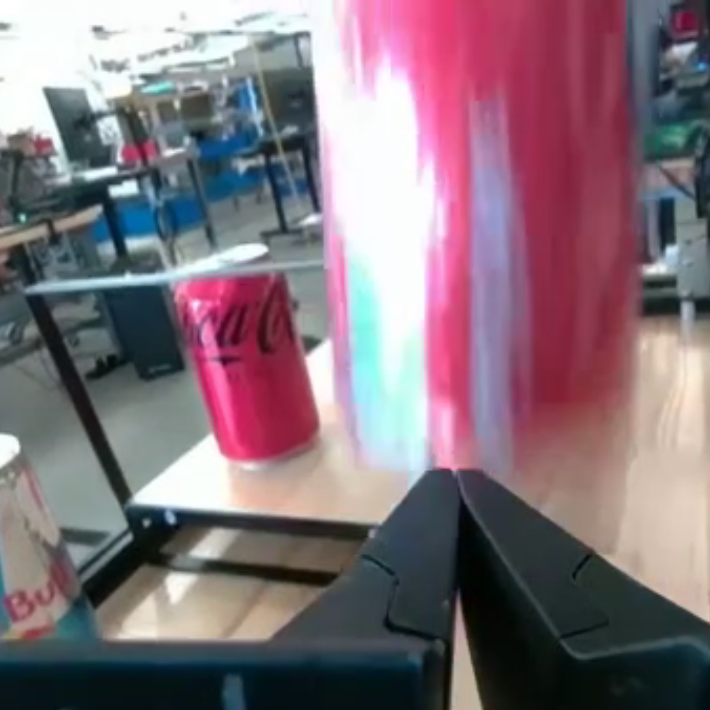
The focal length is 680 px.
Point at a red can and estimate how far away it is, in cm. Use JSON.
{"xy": [238, 332], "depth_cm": 37.8}
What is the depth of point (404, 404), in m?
0.130
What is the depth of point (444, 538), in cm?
7.9
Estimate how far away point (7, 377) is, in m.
3.865
